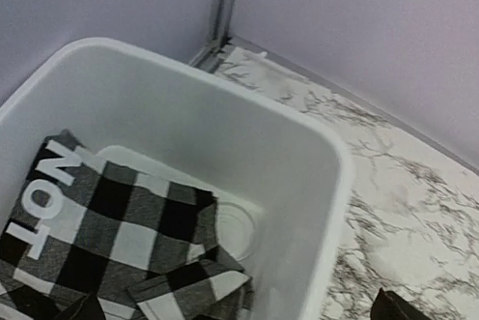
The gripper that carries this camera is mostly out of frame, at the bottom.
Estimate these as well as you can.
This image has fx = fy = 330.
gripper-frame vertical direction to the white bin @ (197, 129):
Down.
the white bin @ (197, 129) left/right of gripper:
Left.
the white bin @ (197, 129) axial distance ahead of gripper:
9.2 in.
